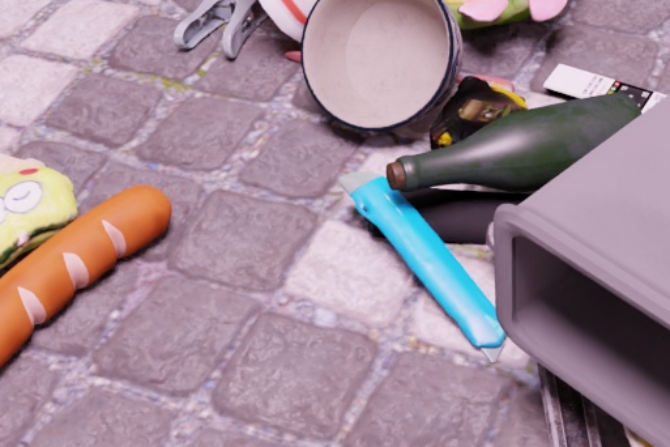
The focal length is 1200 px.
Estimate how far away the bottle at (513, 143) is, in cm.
77.2
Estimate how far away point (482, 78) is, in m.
0.897
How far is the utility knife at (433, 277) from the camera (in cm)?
74.0
